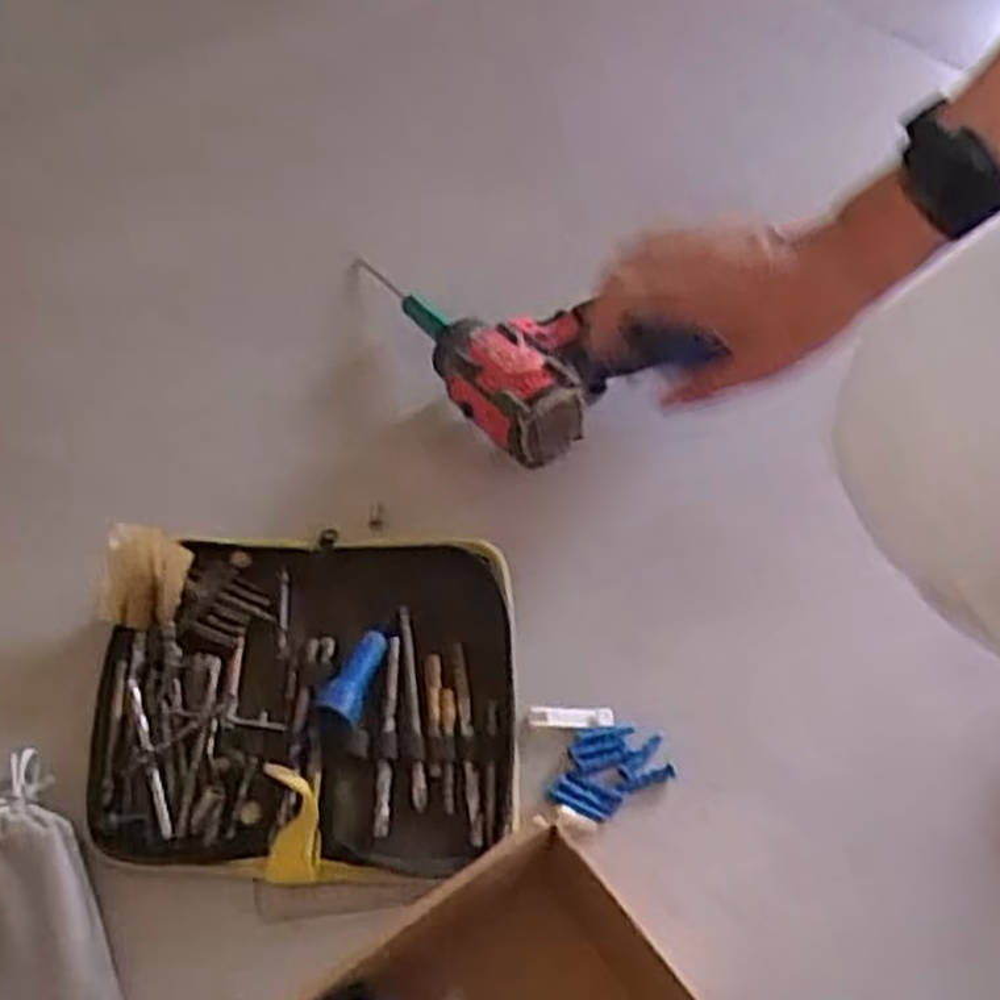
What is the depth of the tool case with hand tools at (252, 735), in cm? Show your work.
Edges: (94, 713), (519, 713)
Real size ≈ 23.8 cm
Size in pixels = 519 − 94 = 425 px
Focal length ≈ 1030 px
Depth = focal length × real size / size in pixels = 1030 × 23.8 / 425 = 57.7 cm
